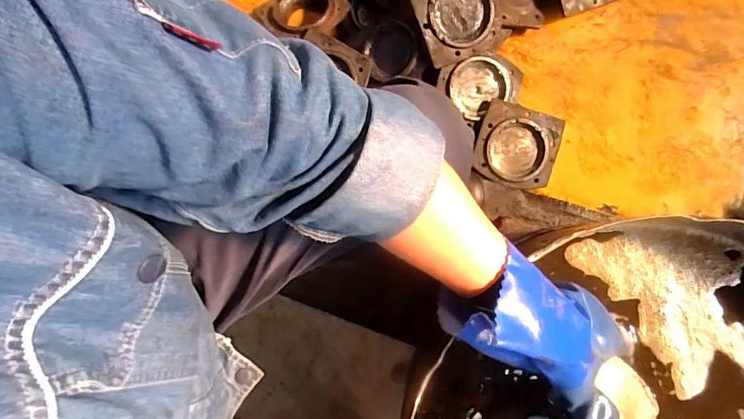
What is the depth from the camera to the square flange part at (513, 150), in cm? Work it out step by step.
Edges: (478, 133), (555, 159)
Actual size across the view ~ 15.4 cm
Size in pixels = sqrt((555 - 478)**2 + (159 - 133)**2) = 81 px
Focal length ~ 440 px
Depth = focal length * actual size / size in pixels = 440 * 15.4 / 81 = 83.7 cm
